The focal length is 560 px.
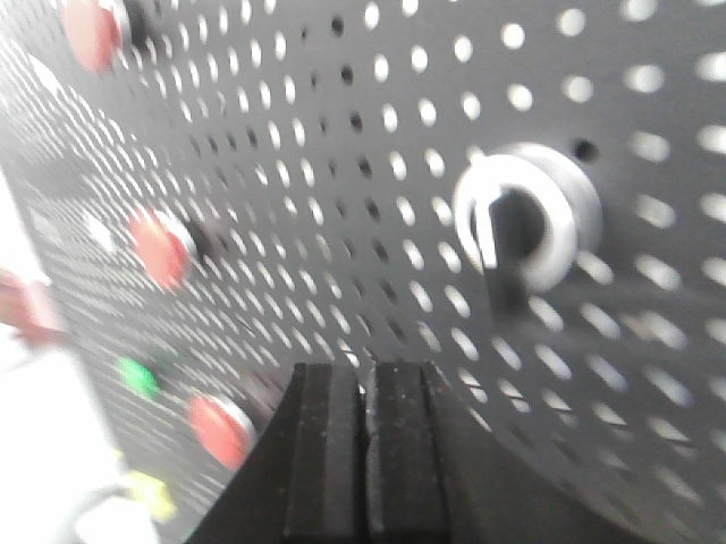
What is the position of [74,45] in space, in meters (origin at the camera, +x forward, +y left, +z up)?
(0.291, 0.148, 0.108)

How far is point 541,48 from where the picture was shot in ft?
0.49

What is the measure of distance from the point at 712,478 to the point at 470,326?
0.270ft

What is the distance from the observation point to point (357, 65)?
19.2cm

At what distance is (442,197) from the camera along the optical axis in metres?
0.19

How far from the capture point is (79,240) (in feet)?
1.55

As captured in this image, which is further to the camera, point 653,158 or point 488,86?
point 488,86

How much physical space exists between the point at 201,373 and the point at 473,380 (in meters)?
0.23

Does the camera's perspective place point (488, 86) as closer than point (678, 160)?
No

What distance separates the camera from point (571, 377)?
182 millimetres

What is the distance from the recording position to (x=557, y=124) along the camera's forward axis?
15.7 centimetres

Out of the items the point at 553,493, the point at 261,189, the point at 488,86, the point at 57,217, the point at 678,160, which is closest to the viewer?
the point at 553,493

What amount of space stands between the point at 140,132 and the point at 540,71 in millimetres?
244

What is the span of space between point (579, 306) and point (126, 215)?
1.018 ft

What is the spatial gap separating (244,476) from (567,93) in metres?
0.13

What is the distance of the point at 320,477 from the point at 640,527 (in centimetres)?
15.4

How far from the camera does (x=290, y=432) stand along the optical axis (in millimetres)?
86

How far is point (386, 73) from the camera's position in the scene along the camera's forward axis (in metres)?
0.18

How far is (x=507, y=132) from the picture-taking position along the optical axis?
167 millimetres

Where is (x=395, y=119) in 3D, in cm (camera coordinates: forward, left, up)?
(19.2, -1.1, 4.6)

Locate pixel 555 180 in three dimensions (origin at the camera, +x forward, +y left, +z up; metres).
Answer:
(0.149, -0.051, 0.020)

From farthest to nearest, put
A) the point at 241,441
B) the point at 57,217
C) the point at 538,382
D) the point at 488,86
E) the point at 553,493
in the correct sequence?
the point at 57,217, the point at 241,441, the point at 538,382, the point at 488,86, the point at 553,493

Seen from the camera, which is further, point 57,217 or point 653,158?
point 57,217
